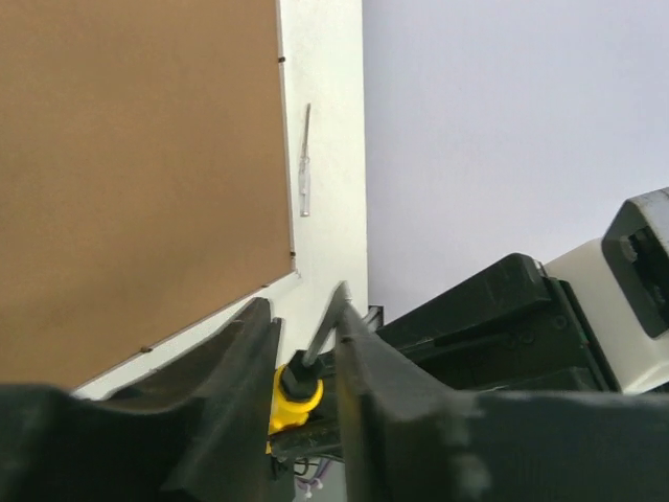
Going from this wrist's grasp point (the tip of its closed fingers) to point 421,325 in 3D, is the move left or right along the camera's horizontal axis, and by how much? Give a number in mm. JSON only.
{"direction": "right", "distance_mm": 47}

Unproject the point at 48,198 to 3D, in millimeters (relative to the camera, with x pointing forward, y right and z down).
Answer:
(225, -147, -27)

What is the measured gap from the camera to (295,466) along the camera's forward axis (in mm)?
560

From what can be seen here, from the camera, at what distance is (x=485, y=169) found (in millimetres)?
719

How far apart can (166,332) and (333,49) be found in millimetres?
447

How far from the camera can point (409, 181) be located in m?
0.767

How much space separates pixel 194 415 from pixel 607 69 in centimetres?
75.0

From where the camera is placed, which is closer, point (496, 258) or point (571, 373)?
point (571, 373)

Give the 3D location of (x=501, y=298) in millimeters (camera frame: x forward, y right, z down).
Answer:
(182, 66, 19)

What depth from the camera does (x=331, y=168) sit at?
2.008 ft

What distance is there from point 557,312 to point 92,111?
0.255m

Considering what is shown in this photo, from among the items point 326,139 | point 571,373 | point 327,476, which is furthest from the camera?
point 327,476

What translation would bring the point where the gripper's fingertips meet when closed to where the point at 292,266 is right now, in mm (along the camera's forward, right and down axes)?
(326, -34, -3)

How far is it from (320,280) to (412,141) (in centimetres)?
30.9

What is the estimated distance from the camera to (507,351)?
19.0 cm

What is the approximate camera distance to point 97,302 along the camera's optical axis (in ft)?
0.837

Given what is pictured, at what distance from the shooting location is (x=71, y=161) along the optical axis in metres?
0.237

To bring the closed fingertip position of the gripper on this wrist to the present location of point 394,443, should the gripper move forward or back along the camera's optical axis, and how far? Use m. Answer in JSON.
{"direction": "back", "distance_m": 0.104}

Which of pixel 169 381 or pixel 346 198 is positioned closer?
pixel 169 381

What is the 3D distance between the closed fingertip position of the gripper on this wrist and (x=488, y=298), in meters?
0.081

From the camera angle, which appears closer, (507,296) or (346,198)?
(507,296)

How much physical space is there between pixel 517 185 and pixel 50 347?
2.161 ft

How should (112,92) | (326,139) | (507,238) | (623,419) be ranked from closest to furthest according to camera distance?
1. (623,419)
2. (112,92)
3. (326,139)
4. (507,238)

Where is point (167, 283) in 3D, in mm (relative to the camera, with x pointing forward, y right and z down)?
(307, -115, 23)

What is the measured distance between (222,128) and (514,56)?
513mm

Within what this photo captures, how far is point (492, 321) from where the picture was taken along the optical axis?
18.3cm

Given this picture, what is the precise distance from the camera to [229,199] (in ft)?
1.211
